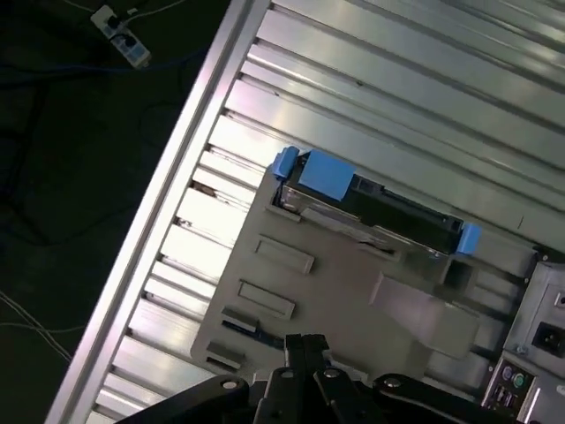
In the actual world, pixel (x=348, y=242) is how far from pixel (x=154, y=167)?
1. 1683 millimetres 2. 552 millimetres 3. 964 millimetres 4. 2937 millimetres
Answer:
3
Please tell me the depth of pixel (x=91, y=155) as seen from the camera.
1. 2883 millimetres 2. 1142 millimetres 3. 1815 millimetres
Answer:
2
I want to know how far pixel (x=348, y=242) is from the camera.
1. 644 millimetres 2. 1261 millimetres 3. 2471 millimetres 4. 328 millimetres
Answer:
4
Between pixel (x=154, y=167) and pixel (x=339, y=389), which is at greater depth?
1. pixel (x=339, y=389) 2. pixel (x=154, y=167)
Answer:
2
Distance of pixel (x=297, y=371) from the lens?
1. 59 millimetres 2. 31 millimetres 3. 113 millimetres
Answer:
3
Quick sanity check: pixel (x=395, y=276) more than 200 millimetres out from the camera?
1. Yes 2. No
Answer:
1
